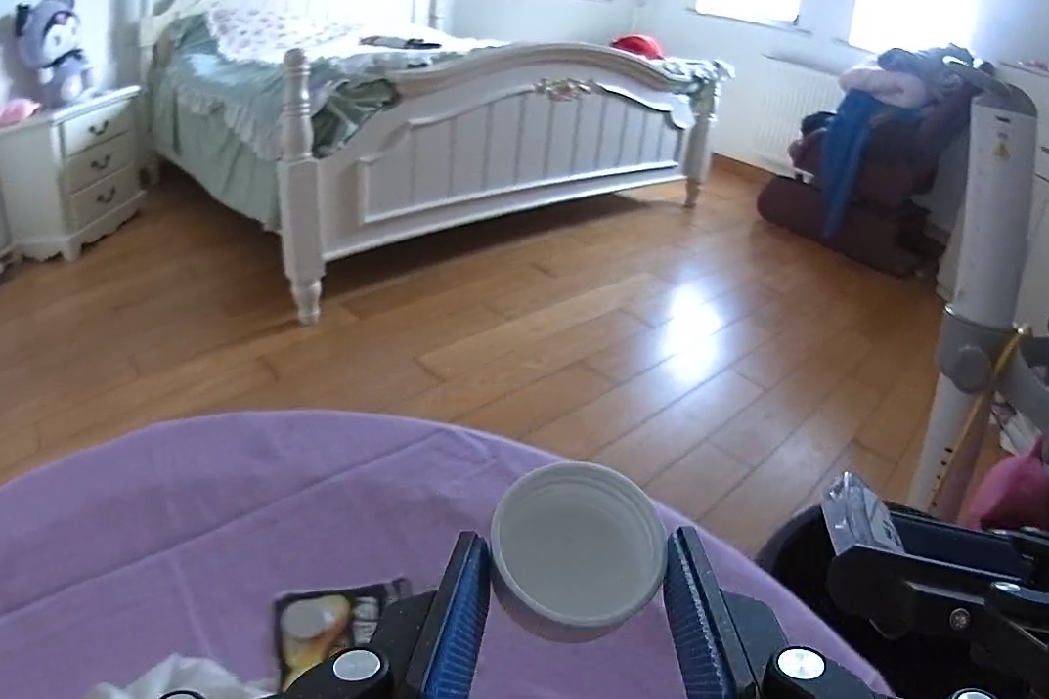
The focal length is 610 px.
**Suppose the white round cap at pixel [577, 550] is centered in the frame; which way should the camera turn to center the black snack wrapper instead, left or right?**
left

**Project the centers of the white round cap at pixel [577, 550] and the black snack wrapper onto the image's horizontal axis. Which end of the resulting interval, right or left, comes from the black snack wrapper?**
left

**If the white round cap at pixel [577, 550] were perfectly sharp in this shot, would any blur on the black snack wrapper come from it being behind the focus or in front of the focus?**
behind the focus

